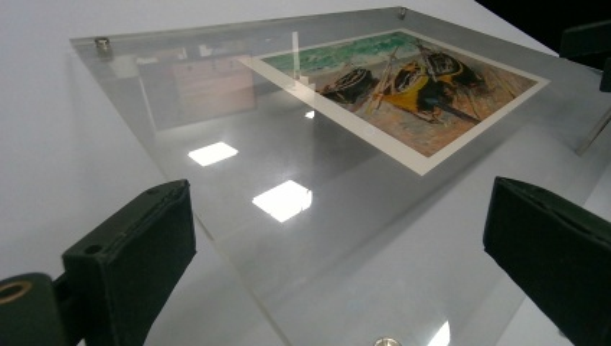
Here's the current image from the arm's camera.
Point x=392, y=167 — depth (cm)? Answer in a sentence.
Point x=392, y=167 has a depth from the camera of 20.3 centimeters.
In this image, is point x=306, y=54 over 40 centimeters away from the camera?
no
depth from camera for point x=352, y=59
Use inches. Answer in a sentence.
Measured from the camera, point x=352, y=59 is 8.4 inches away.
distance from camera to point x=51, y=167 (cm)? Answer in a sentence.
Point x=51, y=167 sits 14.6 centimeters from the camera.
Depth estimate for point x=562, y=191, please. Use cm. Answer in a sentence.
The distance from the camera to point x=562, y=191 is 23.1 centimeters.
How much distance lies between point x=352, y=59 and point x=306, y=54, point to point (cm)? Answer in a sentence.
A straight line from point x=352, y=59 to point x=306, y=54 would be 3.2 centimeters long.
